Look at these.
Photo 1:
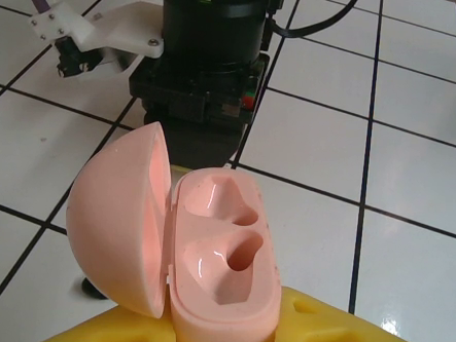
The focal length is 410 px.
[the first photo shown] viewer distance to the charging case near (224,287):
3.1 inches
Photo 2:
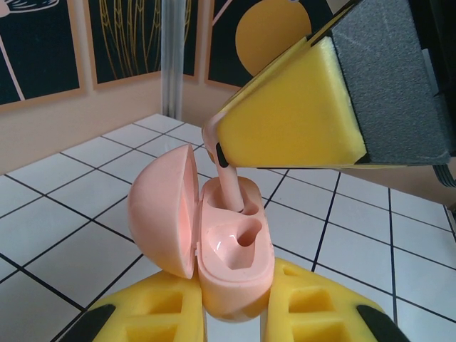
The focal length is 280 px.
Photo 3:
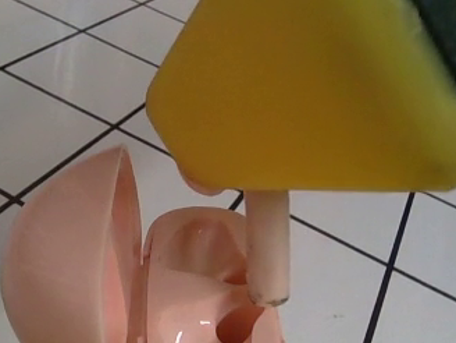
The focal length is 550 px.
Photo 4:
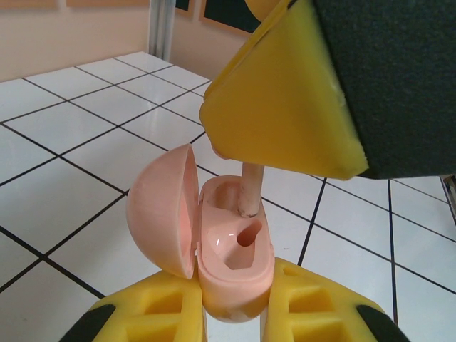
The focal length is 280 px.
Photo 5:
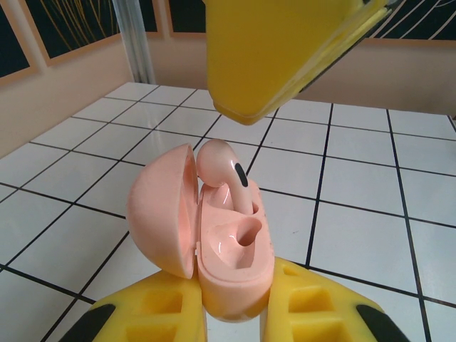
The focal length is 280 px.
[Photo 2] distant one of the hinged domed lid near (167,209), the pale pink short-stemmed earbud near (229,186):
the pale pink short-stemmed earbud
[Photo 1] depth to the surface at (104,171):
2.8 inches
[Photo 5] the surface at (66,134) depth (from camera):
20.3 inches
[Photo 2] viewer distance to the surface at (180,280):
2.8 inches
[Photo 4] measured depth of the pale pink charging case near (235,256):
3.1 inches
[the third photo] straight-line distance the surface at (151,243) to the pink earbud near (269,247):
0.9 inches
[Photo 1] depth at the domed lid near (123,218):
2.5 inches
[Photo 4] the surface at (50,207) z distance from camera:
10.8 inches
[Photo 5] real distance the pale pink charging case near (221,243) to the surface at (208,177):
0.8 inches
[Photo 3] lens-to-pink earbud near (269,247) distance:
3.0 inches
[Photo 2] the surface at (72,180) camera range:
18.5 inches
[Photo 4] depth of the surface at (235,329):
8.9 inches
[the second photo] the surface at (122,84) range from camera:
25.0 inches
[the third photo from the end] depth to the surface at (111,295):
2.6 inches
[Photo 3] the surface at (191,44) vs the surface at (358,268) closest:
the surface at (191,44)
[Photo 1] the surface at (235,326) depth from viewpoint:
2.7 inches
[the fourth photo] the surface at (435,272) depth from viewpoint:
12.9 inches
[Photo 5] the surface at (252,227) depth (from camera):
3.4 inches
